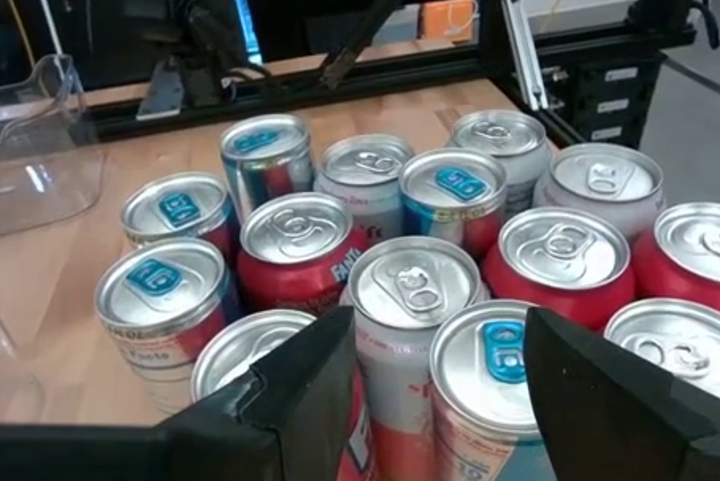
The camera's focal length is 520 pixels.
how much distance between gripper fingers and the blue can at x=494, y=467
7.3 centimeters

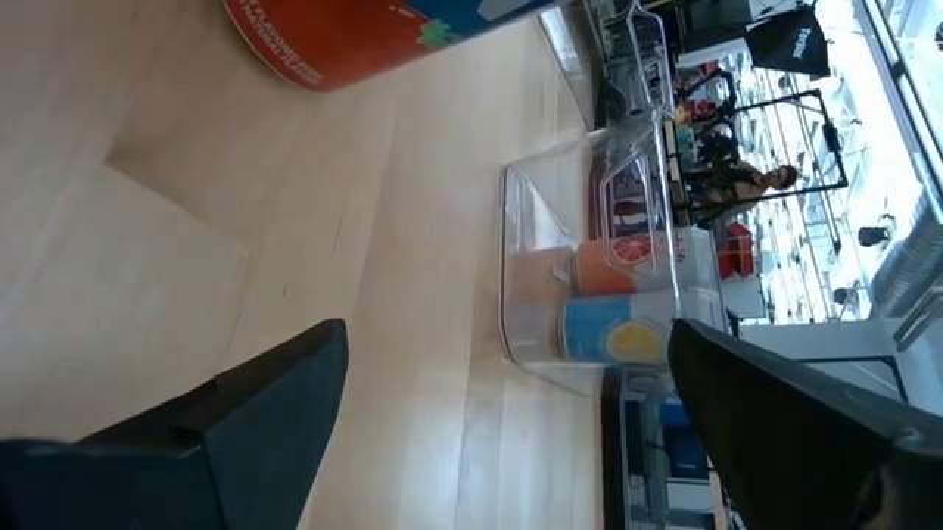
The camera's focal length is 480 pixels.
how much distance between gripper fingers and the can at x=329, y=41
10.9 centimeters

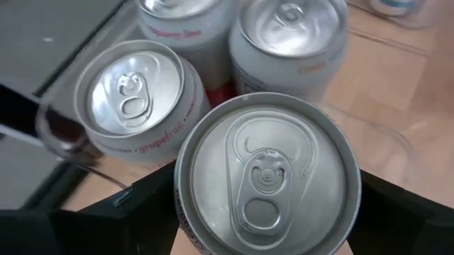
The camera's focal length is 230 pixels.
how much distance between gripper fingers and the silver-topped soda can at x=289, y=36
6.7 centimeters

